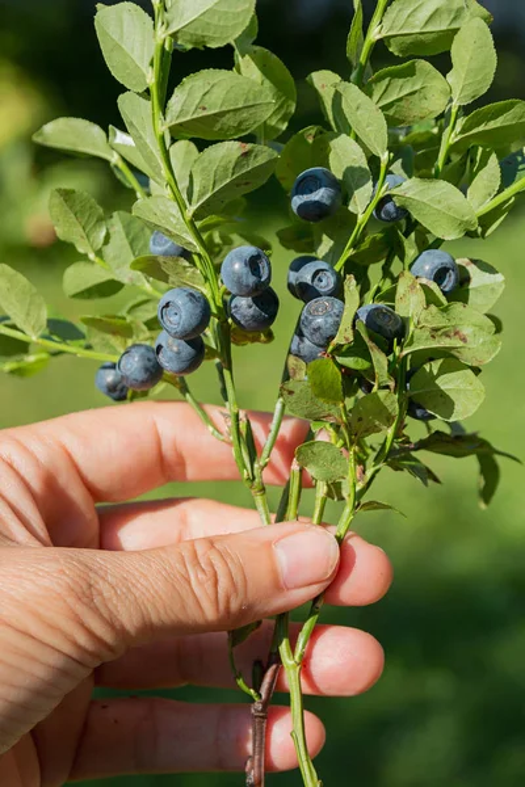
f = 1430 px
[request] distance from camera to the green leaf at 218,105? [cm]
[reply] 22.0 centimetres
[request] How far does the camera sit from pixel 85,609? [cm]
[reply] 23.7 centimetres
[request] What's the spatial distance between the blueberry at 315,194 and the green leaf at 218,105? [cm]
[reply] 2.2 centimetres
[request] how far away is the blueberry at 315,194 from the camera in this shot
[cm]
[reply] 23.1 centimetres
